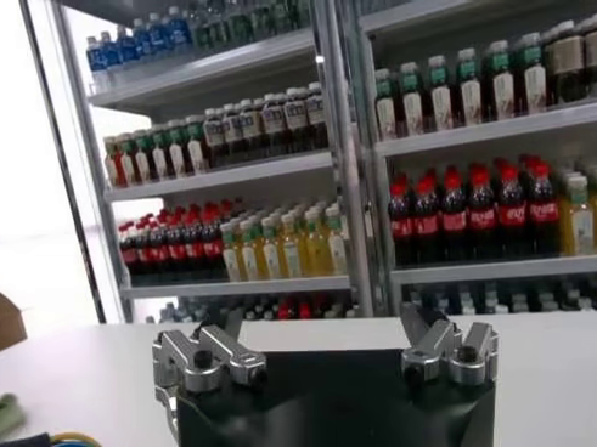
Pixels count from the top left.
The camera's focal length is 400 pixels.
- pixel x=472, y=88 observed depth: 100.3 cm
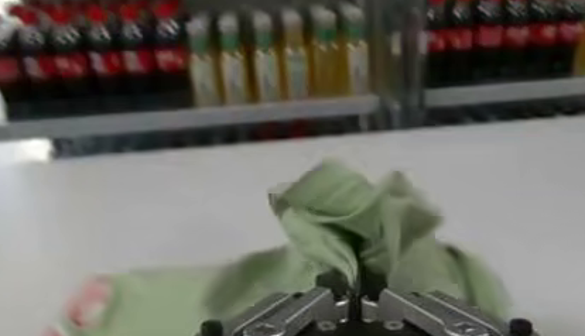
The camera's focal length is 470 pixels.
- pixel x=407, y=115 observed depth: 104.0 cm
